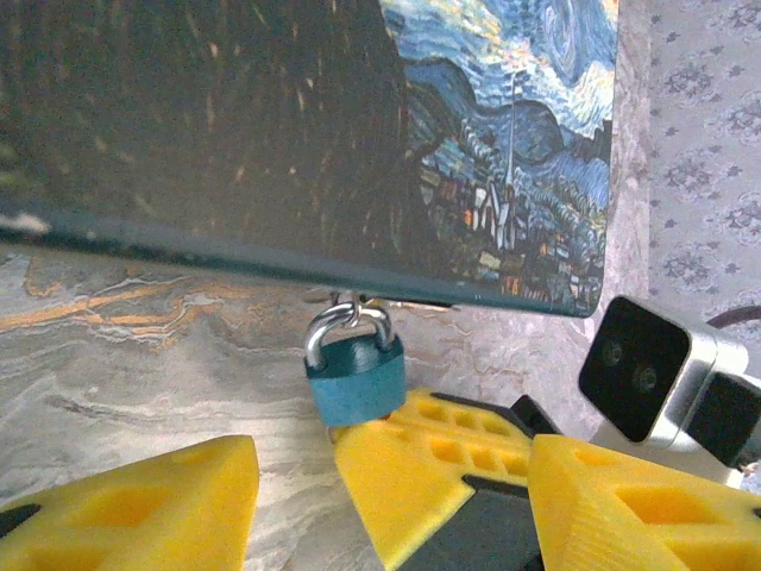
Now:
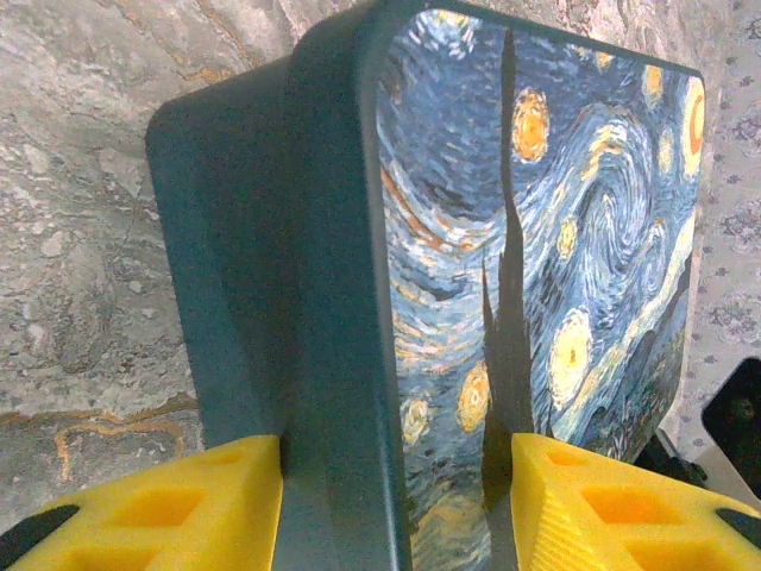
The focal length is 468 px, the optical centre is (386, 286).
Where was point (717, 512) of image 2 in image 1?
on the gripper
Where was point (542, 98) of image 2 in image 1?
out of view
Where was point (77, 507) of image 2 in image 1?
on the gripper
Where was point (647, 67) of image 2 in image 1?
out of view
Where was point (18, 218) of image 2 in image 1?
out of view
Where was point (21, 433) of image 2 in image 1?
out of view
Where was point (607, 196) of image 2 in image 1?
out of view
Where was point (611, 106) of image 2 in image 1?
out of view
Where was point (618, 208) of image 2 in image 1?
out of view
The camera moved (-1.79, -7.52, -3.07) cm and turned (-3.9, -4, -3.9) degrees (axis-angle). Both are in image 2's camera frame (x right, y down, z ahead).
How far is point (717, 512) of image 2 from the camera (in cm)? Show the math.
Match in image 1: it moves with the camera, so can't triangulate
Estimated depth ≈ 6.1 cm
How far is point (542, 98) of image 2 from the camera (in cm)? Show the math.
Match in image 1: out of view, so can't triangulate
Estimated depth ≈ 8.0 cm
